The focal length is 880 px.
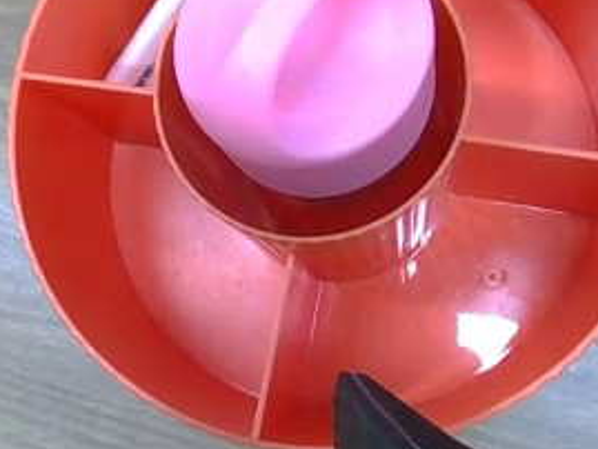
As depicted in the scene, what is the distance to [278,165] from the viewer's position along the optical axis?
14.3cm

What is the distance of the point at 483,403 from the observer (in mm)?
195

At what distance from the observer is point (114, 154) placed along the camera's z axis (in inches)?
10.24

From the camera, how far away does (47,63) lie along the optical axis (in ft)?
0.714

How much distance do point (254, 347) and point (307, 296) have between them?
0.103ft

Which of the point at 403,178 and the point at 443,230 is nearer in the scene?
the point at 403,178

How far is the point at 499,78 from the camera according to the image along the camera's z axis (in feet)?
0.848

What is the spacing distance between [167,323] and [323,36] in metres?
0.144

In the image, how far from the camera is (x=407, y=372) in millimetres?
258

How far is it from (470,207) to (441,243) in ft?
0.042

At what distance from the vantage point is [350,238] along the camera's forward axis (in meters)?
0.173

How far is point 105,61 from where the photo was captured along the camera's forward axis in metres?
0.238

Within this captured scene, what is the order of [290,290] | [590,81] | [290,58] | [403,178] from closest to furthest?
[290,58], [403,178], [290,290], [590,81]

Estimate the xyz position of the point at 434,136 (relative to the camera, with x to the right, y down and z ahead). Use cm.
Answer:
(2.5, -1.6, 17.0)

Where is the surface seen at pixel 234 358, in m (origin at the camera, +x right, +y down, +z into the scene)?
(-0.019, 0.040, 0.259)

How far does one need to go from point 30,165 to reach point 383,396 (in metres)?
0.120

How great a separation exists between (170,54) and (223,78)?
0.150 ft

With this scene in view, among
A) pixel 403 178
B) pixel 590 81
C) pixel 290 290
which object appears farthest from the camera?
pixel 590 81

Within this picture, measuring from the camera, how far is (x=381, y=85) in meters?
0.137

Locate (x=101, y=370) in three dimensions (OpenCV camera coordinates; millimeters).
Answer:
(-68, 50, 293)

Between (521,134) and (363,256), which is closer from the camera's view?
(363,256)

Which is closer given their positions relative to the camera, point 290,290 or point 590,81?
point 290,290

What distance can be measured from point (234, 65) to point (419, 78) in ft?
0.093
